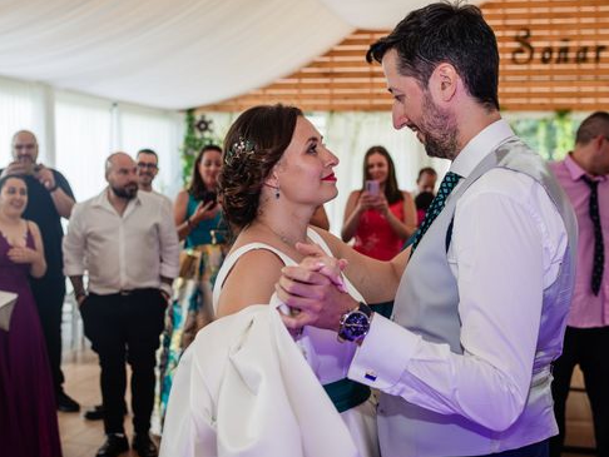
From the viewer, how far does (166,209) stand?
15.9 ft

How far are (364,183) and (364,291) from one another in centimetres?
358

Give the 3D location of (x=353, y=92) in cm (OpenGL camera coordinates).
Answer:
(74, 204, -1167)

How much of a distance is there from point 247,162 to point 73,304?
6141 mm

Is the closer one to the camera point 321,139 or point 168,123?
point 321,139

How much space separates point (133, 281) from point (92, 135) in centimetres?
598

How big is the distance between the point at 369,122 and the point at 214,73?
8.27ft

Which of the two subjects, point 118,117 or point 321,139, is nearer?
point 321,139

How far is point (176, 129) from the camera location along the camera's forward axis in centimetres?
1232

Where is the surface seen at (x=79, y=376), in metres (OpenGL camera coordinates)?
(-1.91, -1.25, -6.72)

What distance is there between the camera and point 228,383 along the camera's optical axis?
137cm

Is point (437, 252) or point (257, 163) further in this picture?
point (257, 163)

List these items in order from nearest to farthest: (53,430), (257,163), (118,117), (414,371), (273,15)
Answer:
(414,371) < (257,163) < (53,430) < (273,15) < (118,117)

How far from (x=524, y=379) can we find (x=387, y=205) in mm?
4216

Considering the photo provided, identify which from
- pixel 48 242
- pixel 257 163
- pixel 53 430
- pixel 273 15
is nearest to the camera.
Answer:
pixel 257 163

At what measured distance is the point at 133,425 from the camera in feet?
15.9

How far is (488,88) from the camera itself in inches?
55.0

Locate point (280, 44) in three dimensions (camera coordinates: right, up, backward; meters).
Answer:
(-0.32, 2.41, -10.21)

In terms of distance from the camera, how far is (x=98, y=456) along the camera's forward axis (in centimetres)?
448

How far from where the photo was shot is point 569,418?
17.3 feet

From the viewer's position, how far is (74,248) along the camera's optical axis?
15.7 ft

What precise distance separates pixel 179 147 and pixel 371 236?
752 centimetres

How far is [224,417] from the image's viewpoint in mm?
1345
